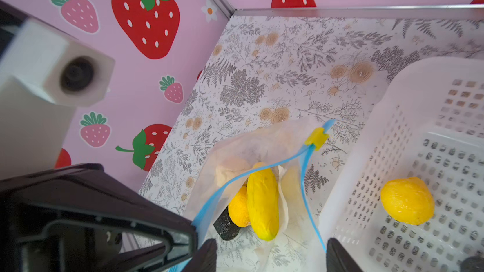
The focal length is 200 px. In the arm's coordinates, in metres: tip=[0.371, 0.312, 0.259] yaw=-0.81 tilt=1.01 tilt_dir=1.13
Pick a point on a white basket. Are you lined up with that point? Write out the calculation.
White basket: at (458, 126)
Where the gripper would land if it went straight down: (352, 241)
Error right in the image ≈ 0.152 m
Error up in the image ≈ 0.120 m
Image right, in the arm's axes = (cos(yaw), sin(yaw)) = (cos(-0.81), sin(-0.81)) = (0.689, -0.724)
Image up, in the arm's axes = (-sin(yaw), cos(yaw)) = (0.724, 0.689)
Move = error right × image right + error up × image up = 0.152 × (0.689, -0.724) + 0.120 × (0.724, 0.689) = (0.192, -0.027) m
New position = tip + move = (0.371, 0.312) + (0.192, -0.027) = (0.563, 0.285) m
Length of the move = √(0.192² + (-0.027)²) = 0.194 m
Lined up (within 0.02 m)? 0.194 ≥ 0.02, so no
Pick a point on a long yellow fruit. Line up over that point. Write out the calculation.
Long yellow fruit: at (261, 183)
Where the gripper would land if it went straight down: (352, 241)
Error right in the image ≈ -0.104 m
Error up in the image ≈ 0.077 m
Image right, in the arm's axes = (cos(yaw), sin(yaw)) = (cos(-0.81), sin(-0.81)) = (0.689, -0.724)
Image up, in the arm's axes = (-sin(yaw), cos(yaw)) = (0.724, 0.689)
Move = error right × image right + error up × image up = -0.104 × (0.689, -0.724) + 0.077 × (0.724, 0.689) = (-0.016, 0.128) m
New position = tip + move = (0.371, 0.312) + (-0.016, 0.128) = (0.355, 0.440) m
Length of the move = √((-0.016)² + 0.128²) = 0.129 m
Lined up before moving (within 0.02 m)? 0.129 ≥ 0.02, so no
